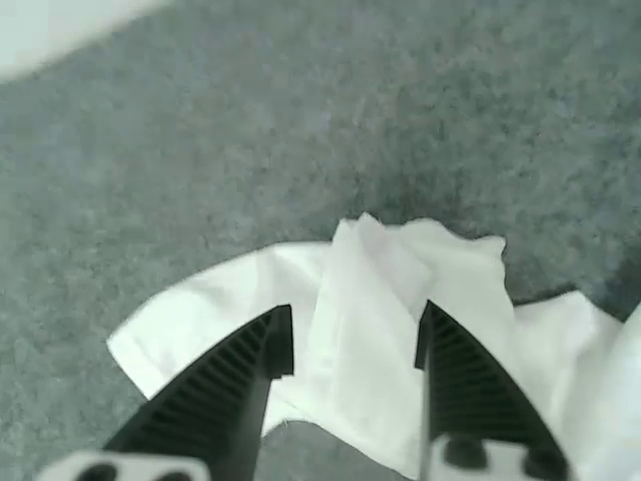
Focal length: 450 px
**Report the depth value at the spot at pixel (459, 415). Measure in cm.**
~8.6 centimeters.

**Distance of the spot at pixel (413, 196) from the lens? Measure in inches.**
~10.6 inches.

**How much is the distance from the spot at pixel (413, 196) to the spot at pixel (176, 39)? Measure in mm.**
~214 millimeters.

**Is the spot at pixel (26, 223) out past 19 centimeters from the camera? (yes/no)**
Yes.

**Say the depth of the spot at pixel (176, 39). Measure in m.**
~0.337 meters.

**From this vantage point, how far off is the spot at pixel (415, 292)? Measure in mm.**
~236 millimeters.

